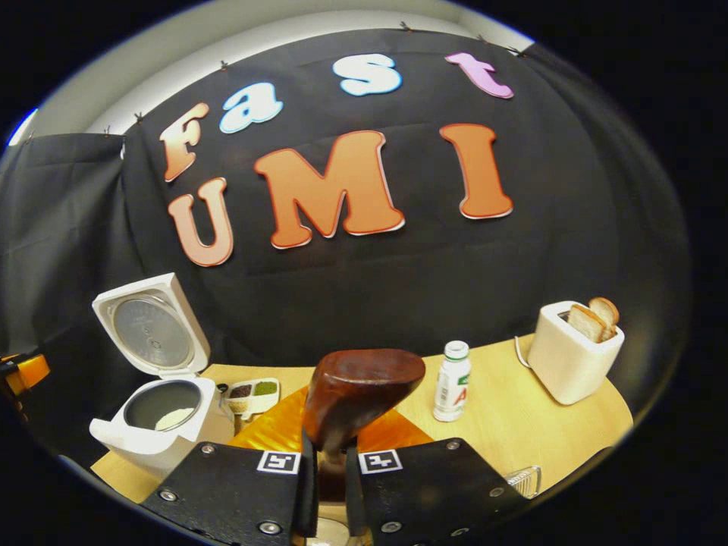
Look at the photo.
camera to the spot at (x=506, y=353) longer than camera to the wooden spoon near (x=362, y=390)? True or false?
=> True
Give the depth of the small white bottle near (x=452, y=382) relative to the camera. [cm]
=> Approx. 33.6 cm
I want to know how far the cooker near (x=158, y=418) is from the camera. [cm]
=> Approx. 29.4 cm
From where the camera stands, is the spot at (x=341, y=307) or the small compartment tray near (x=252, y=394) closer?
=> The small compartment tray near (x=252, y=394)
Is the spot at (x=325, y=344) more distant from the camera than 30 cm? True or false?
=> True
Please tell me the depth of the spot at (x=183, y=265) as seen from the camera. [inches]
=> Approx. 29.2 in
